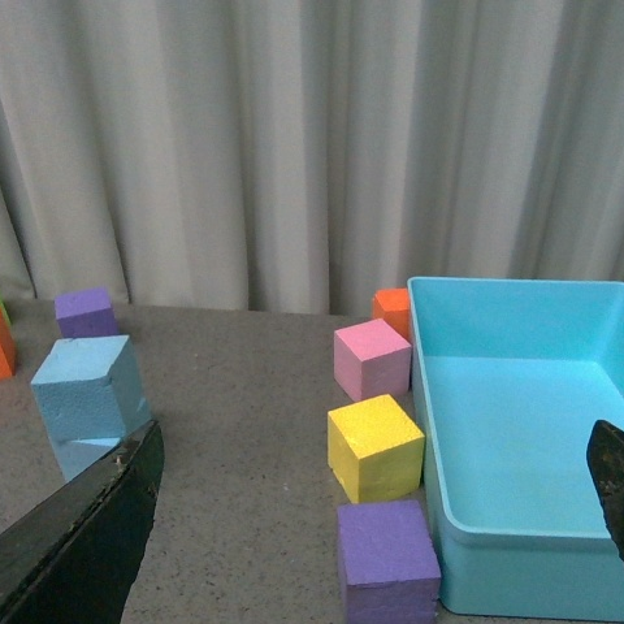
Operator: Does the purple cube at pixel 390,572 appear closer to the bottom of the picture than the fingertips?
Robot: Yes.
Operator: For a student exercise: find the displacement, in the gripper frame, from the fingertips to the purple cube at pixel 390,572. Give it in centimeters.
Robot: Right by 3.2 cm, down by 21.8 cm and forward by 11.6 cm.
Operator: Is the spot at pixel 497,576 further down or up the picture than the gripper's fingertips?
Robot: Down.
